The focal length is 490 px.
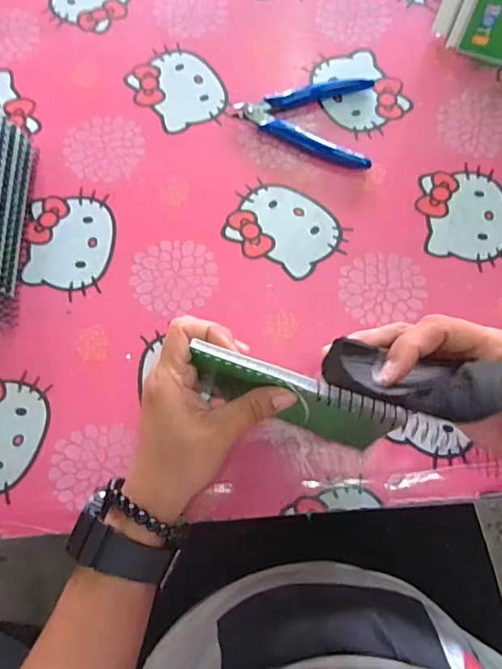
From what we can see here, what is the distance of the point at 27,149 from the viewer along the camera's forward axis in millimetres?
392

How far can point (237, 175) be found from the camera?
406 millimetres

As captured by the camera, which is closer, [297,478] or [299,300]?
[297,478]

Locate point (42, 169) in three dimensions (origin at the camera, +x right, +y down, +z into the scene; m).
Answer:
(-0.172, -0.136, 0.404)

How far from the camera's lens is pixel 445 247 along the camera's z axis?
15.42 inches

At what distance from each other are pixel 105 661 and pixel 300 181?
0.358 m

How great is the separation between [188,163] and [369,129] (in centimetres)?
15.7

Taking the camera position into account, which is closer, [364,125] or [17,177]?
[17,177]

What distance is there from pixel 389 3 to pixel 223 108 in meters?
0.193

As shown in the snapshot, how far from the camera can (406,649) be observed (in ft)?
1.063

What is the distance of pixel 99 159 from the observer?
1.341ft

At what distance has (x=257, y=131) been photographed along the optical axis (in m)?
0.416

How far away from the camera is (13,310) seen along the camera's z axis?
14.56 inches

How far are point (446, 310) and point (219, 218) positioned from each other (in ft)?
0.630

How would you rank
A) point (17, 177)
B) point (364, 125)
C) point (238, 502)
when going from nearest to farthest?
point (238, 502) → point (17, 177) → point (364, 125)

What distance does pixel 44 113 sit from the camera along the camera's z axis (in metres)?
0.420

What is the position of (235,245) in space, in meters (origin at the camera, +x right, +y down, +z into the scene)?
(-0.013, -0.071, 0.391)

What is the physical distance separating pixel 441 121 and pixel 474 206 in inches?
3.25

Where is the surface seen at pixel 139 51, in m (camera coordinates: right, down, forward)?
(-0.099, -0.252, 0.437)

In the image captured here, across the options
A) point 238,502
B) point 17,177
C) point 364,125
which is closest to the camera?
point 238,502

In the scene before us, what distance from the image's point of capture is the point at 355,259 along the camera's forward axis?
389 mm

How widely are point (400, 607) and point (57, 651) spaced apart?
0.235 metres

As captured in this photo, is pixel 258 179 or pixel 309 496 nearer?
pixel 309 496
